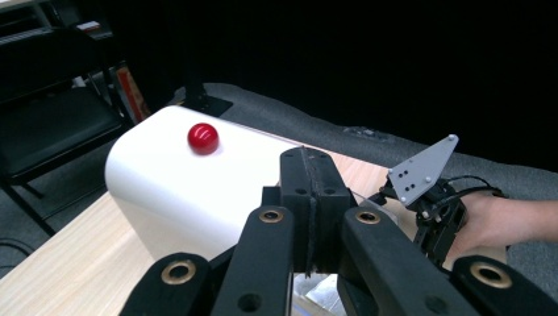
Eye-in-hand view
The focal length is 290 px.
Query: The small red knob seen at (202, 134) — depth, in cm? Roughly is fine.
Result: Depth: 23cm.
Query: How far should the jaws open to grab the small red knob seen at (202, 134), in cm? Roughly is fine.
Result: Maybe 2cm.
